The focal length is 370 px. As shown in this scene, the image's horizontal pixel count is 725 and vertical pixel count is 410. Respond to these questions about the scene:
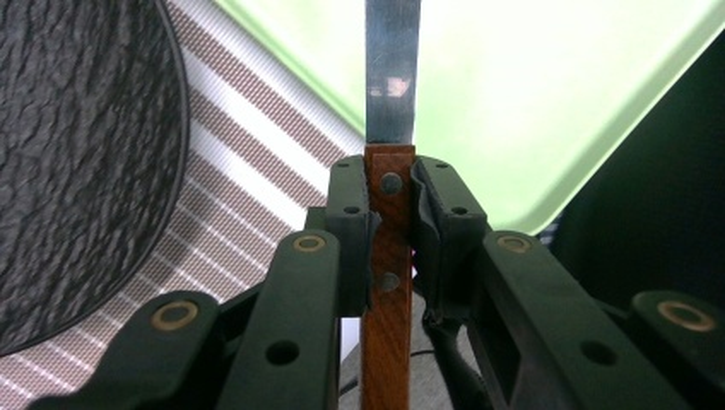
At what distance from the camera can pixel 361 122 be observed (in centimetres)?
17.8

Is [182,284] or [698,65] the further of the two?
[698,65]

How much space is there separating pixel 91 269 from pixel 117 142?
55 mm

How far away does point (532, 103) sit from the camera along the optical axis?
193 millimetres

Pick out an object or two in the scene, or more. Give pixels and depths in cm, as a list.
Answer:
- table knife (390, 257): 10.1 cm

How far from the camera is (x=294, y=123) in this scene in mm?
179

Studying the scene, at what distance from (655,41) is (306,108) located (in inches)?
7.47

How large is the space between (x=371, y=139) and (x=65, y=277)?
0.486 feet

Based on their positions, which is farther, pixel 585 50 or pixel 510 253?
pixel 585 50

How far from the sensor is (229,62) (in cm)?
17.0

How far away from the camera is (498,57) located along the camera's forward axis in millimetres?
186

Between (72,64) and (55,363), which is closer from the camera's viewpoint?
(72,64)

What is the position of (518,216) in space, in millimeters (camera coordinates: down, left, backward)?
(6, -84, -200)

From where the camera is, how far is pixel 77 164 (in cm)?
15.6

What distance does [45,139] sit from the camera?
0.503ft

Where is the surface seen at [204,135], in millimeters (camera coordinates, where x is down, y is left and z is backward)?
(-33, 74, -173)

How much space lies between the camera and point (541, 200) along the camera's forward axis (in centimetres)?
20.0

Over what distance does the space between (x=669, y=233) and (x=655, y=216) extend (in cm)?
1.1
